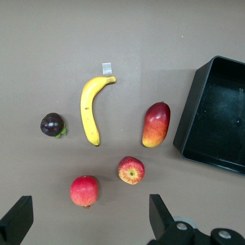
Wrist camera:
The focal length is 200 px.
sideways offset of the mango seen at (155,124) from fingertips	13.6 cm to the right
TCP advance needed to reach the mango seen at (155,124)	32.8 cm
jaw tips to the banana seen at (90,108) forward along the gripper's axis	35.3 cm
